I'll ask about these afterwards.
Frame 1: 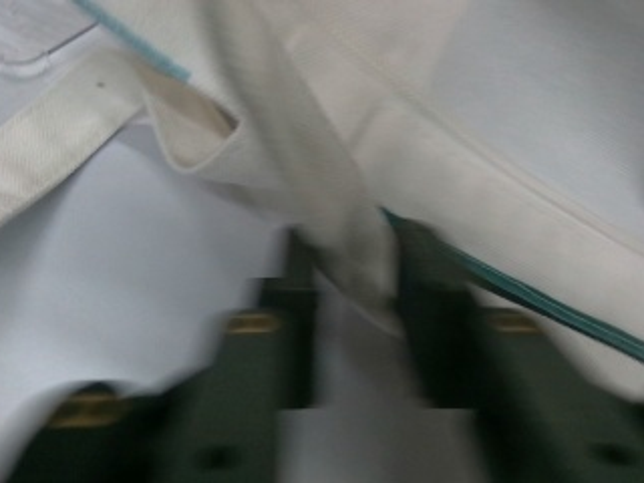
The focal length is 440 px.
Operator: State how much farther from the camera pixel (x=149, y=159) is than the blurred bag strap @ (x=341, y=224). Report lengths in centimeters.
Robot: Depth difference is 2.4 centimetres.
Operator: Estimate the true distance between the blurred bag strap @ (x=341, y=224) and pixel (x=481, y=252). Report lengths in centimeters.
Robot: ~4.6 centimetres
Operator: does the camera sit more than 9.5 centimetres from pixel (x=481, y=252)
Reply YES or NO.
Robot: YES
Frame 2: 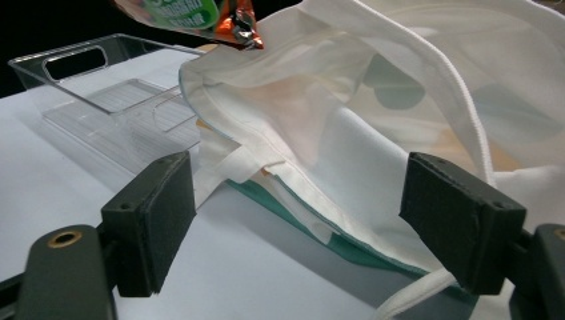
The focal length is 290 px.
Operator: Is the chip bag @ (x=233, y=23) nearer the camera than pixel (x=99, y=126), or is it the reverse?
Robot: the chip bag @ (x=233, y=23)
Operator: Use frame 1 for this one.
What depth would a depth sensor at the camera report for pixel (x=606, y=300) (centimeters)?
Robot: 11.6 centimetres from the camera.
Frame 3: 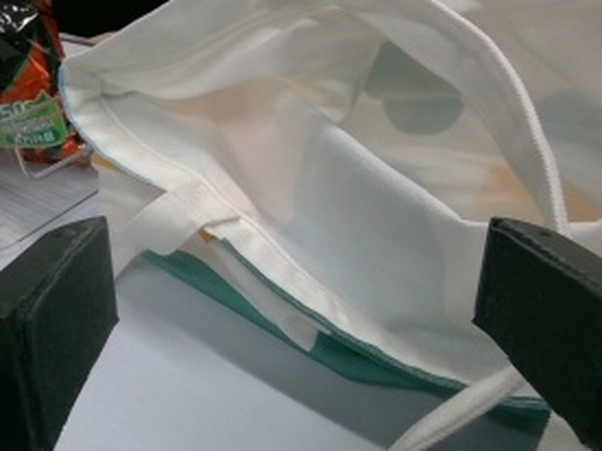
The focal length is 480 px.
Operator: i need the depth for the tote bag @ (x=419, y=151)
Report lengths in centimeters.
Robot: Somewhere near 31.1 centimetres.
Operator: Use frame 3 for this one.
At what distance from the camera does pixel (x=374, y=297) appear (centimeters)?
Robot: I'd estimate 20.8 centimetres.
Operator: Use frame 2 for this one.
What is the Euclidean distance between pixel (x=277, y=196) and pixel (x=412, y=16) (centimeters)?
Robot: About 16.7 centimetres apart.
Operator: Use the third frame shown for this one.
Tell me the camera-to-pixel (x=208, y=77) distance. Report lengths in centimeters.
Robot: Around 25.5 centimetres.
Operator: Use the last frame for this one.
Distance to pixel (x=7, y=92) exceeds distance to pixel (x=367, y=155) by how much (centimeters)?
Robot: Estimated 10.9 centimetres.
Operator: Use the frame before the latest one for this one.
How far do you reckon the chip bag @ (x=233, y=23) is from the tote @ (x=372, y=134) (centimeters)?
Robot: They're about 12.6 centimetres apart.
